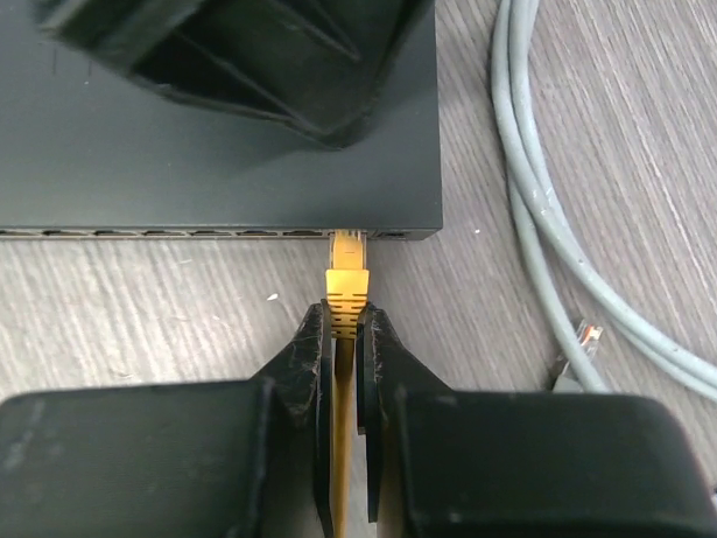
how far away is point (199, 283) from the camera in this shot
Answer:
Depth: 156 millimetres.
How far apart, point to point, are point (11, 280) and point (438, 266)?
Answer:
~145 millimetres
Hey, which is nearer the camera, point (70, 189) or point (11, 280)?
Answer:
Point (70, 189).
